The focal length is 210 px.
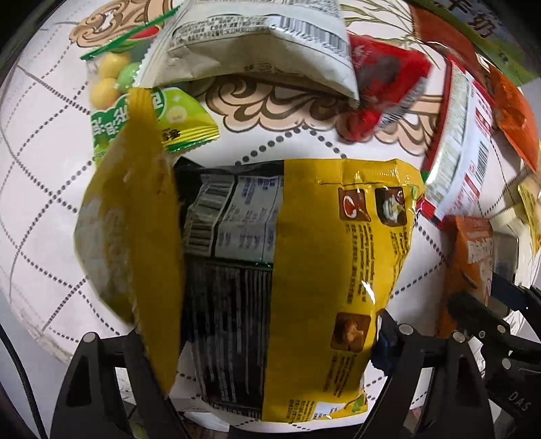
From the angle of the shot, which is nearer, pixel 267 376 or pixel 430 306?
pixel 267 376

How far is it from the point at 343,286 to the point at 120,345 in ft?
0.331

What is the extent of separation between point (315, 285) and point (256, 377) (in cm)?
5.0

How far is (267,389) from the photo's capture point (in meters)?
0.075

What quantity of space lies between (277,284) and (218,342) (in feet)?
0.129

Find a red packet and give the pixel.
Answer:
(382, 81)

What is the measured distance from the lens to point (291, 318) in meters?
0.082

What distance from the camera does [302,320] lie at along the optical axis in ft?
0.267

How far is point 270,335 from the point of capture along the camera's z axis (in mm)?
81

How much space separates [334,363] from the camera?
0.247ft

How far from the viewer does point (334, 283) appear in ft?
0.270

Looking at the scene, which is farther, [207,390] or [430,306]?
[430,306]

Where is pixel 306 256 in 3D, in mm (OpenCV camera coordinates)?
(14, 12, 84)

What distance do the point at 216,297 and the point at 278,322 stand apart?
0.094 feet

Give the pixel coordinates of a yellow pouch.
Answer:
(128,220)

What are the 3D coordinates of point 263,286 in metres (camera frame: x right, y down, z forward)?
(-0.003, 0.024, 0.083)

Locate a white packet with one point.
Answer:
(257, 44)

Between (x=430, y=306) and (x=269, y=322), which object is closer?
(x=269, y=322)

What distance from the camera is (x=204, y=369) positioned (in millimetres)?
79

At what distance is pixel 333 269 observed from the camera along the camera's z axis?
0.083 m
